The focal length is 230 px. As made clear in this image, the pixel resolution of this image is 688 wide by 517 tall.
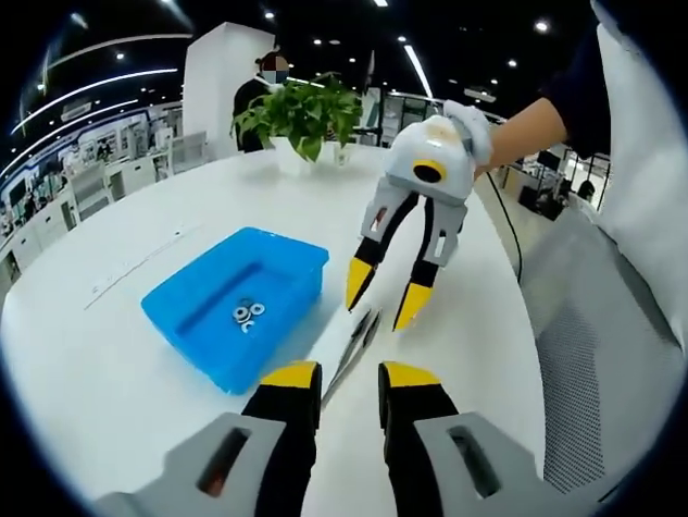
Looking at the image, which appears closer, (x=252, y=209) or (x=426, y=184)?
(x=426, y=184)

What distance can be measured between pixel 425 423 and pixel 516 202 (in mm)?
5932

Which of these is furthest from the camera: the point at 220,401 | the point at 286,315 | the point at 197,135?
the point at 197,135

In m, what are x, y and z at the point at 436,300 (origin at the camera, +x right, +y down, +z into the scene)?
(0.113, 0.052, 0.261)

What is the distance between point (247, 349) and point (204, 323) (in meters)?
0.094

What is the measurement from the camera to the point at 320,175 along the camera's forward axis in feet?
2.316

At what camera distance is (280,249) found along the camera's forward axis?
0.850ft

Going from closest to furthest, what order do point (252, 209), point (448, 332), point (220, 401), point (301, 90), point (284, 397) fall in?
point (284, 397) < point (220, 401) < point (448, 332) < point (252, 209) < point (301, 90)

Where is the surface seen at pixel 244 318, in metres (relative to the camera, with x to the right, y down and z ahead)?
(-0.099, 0.059, 0.207)

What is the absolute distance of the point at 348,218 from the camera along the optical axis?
17.19 inches

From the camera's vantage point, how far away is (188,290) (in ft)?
0.647

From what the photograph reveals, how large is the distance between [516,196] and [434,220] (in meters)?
5.870

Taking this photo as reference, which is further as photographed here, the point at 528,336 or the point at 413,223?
the point at 413,223

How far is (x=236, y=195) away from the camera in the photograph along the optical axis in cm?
51.5

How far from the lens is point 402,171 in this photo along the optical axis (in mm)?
173

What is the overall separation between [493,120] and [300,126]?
612.0 centimetres

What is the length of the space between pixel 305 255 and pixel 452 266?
0.738ft

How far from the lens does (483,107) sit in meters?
4.001

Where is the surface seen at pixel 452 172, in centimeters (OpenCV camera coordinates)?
(8.0, -6.4, 14.8)

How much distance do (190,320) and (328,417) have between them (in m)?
0.168

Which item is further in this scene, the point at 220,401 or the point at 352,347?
the point at 352,347

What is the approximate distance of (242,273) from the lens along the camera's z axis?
10.50 inches

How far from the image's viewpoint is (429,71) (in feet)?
11.777
